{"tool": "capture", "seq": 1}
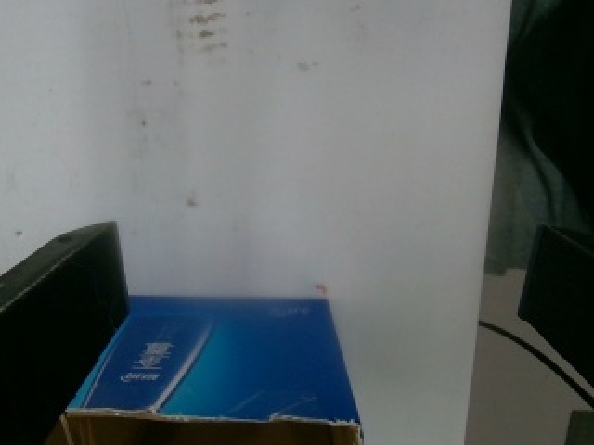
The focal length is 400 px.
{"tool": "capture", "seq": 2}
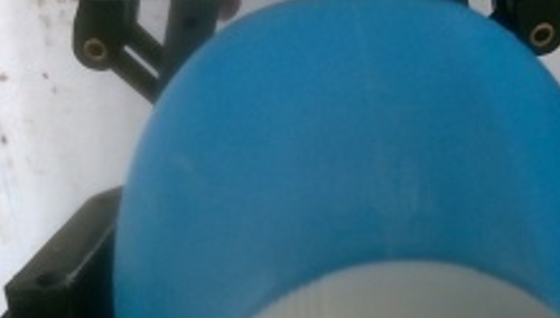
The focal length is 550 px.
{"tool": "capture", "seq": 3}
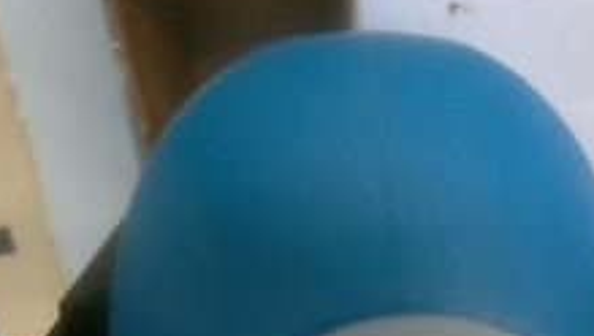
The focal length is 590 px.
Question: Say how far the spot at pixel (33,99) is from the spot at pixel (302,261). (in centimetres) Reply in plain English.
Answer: About 39.5 cm.

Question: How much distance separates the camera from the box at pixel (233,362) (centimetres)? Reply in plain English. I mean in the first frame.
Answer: About 25.6 cm.

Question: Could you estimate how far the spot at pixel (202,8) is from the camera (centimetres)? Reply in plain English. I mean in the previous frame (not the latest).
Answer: 11.0 cm or so.

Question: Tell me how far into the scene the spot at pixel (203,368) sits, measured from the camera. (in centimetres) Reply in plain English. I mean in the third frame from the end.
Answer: The spot at pixel (203,368) sits about 24.7 cm away.

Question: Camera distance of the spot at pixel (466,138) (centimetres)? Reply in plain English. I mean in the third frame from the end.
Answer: The depth is 34.0 cm.

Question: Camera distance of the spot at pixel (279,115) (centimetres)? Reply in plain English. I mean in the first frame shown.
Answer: It's roughly 32.9 cm from the lens.

